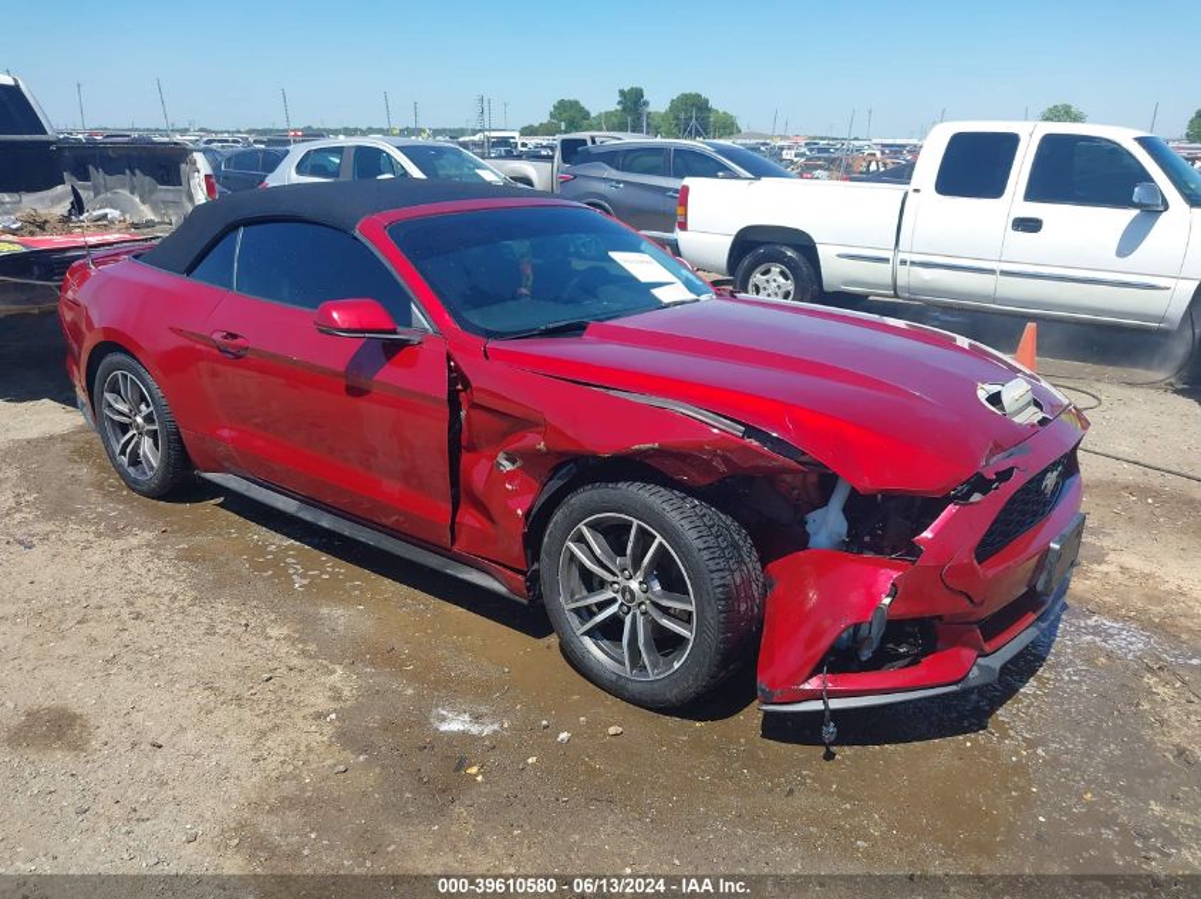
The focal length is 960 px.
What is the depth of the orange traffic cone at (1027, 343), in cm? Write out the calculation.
Endpoints: (1030, 321), (1028, 369)
Physical span ~ 26.0 cm
Span in the image = sqrt((1030 - 1028)**2 + (369 - 321)**2) = 48 px
Depth = focal length * physical span / span in the image = 960 * 26.0 / 48 = 520.0 cm
